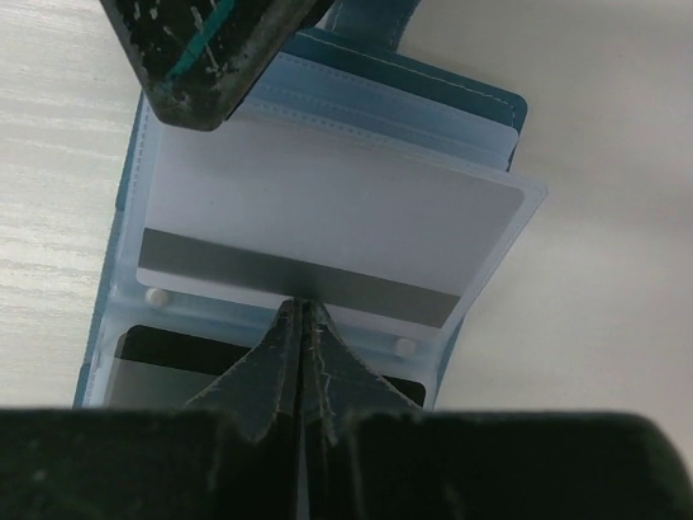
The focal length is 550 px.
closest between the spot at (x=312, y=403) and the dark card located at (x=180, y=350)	the spot at (x=312, y=403)
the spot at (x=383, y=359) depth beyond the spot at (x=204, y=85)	3.0 inches
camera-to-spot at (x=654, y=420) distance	7.8 inches
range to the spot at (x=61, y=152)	5.2 inches
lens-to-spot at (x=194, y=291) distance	5.6 inches
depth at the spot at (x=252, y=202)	5.2 inches
